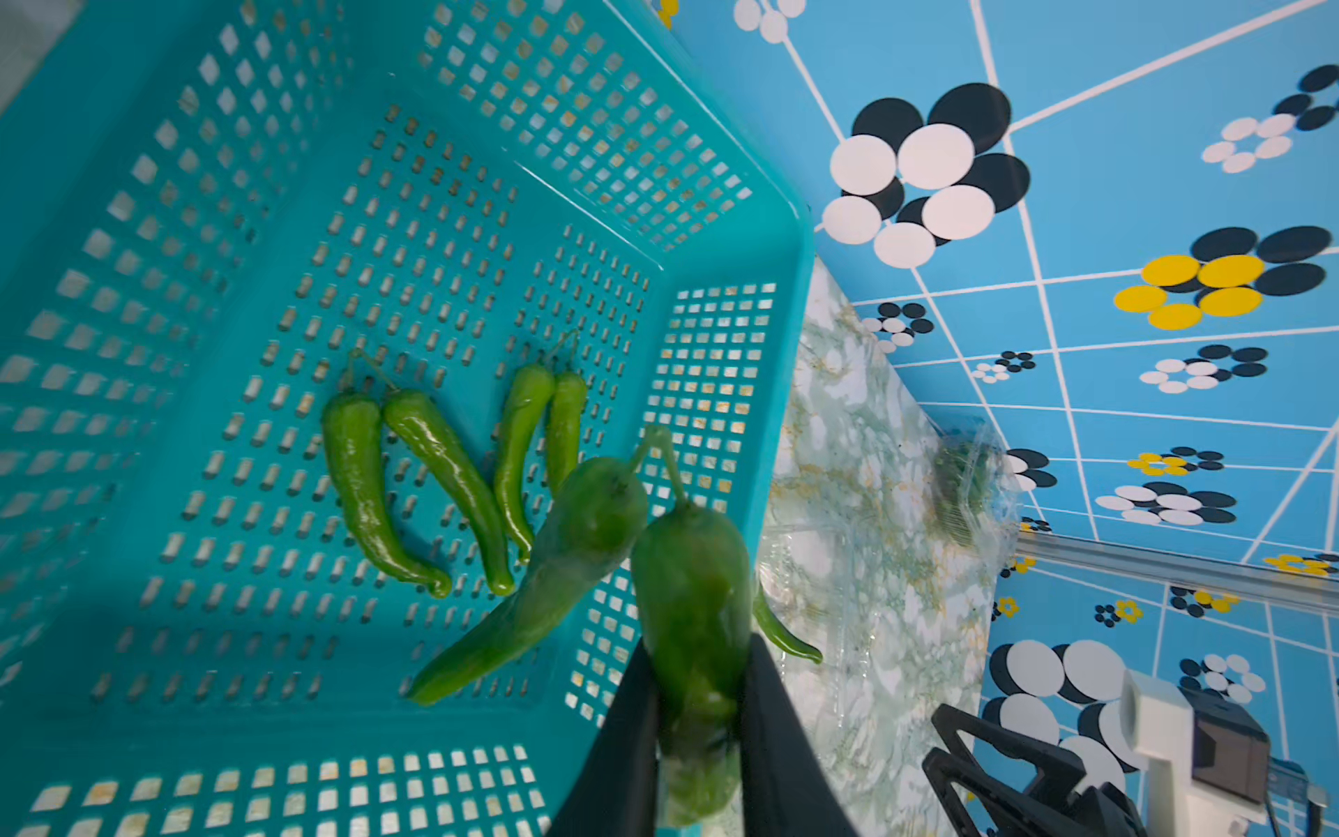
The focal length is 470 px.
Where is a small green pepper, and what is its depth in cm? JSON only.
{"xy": [688, 580], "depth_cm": 7.8}
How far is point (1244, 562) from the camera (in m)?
0.667
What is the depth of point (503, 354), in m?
0.277
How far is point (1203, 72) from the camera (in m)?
0.268
